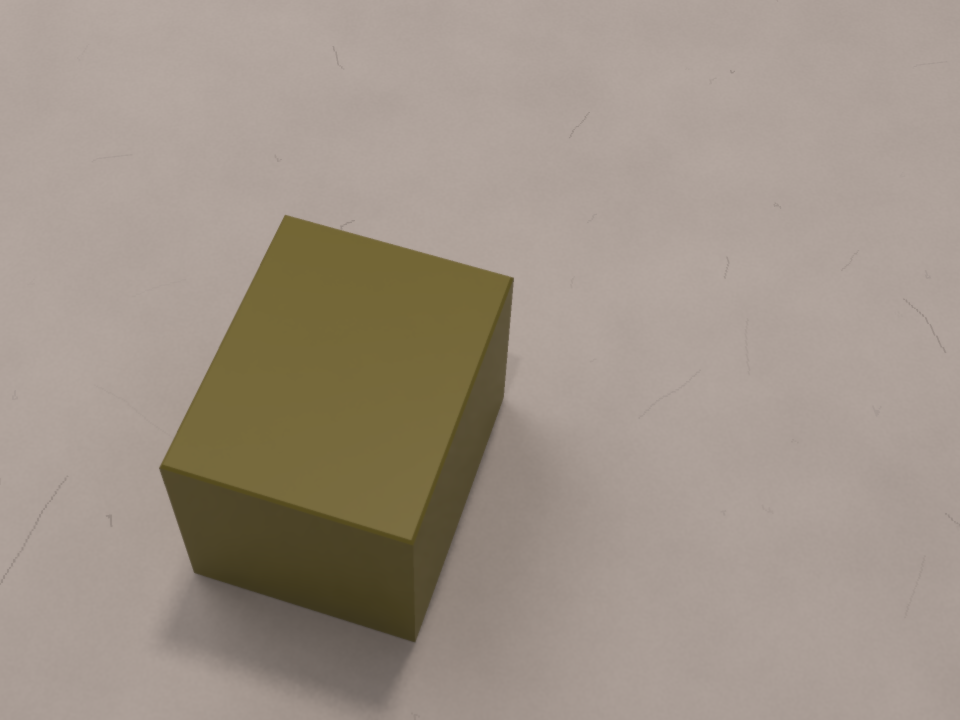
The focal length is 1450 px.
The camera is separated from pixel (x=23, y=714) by 10.6 in.
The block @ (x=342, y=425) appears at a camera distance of 9.9 in.
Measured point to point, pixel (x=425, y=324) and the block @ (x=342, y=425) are 1.0 in apart.
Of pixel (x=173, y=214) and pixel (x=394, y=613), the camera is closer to pixel (x=394, y=613).
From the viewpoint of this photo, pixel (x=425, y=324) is 10.4 in away.
